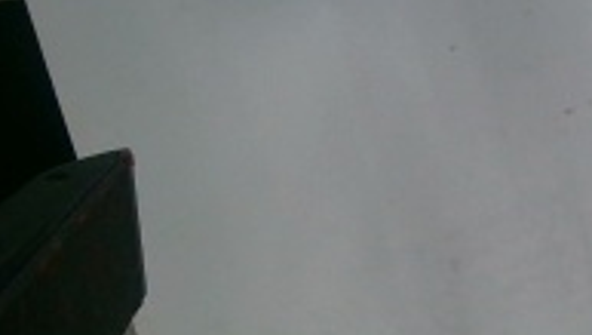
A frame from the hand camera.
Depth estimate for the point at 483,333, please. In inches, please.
The camera sees the point at 483,333 at a depth of 11.4 inches.

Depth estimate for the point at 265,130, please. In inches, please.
The camera sees the point at 265,130 at a depth of 11.3 inches.

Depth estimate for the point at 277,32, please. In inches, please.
The camera sees the point at 277,32 at a depth of 11.1 inches.

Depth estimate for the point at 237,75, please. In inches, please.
The camera sees the point at 237,75 at a depth of 11.2 inches.

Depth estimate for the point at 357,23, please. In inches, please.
The camera sees the point at 357,23 at a depth of 11.0 inches.

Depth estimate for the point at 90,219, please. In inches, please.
The camera sees the point at 90,219 at a depth of 3.3 inches.

